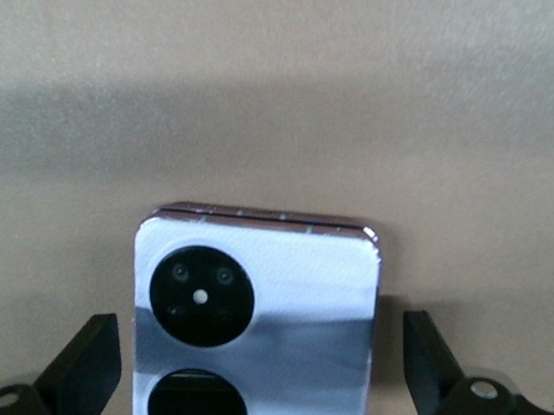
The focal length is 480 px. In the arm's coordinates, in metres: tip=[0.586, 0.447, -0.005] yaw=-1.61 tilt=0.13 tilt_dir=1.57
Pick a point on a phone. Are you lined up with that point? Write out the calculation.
Phone: pixel (257, 323)
Spot straight below the gripper: (262, 320)
Gap right in the picture ≈ 0.004 m
Gap up in the picture ≈ 0.011 m
Picture right, in the arm's axes = (cos(yaw), sin(yaw)) = (cos(-1.61), sin(-1.61)) = (-0.039, -0.999)
Picture up, in the arm's axes = (-sin(yaw), cos(yaw)) = (0.999, -0.039)
Move = gap right × picture right + gap up × picture up = 0.004 × (-0.039, -0.999) + 0.011 × (0.999, -0.039) = (0.011, -0.004) m
Target = tip + move = (0.586, 0.447) + (0.011, -0.004) = (0.597, 0.443) m
Distance to move = √(0.011² + (-0.004)²) = 0.012 m
Lined up (within 0.02 m)? 0.012 < 0.02, so yes
